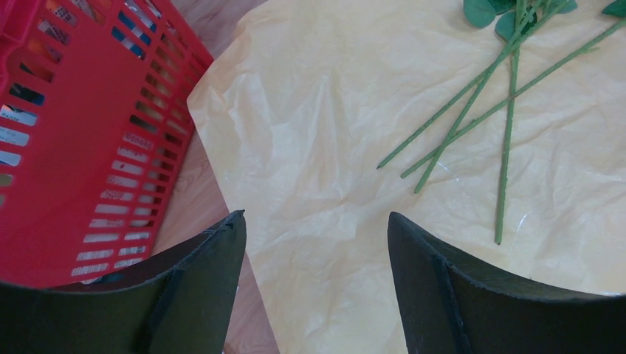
- Dragging the red basket at <107, 59> to the left in the image: away from the centre or toward the centre? Return JSON.
- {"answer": "away from the centre"}
- If this photo were flipped left-to-right, on which side would the red basket at <107, 59> appear, left or right? Return JSON.
- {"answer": "right"}
- Would pulling the stem at <583, 49> to the left bring it closer to the centre of the photo? Return JSON.
- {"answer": "yes"}
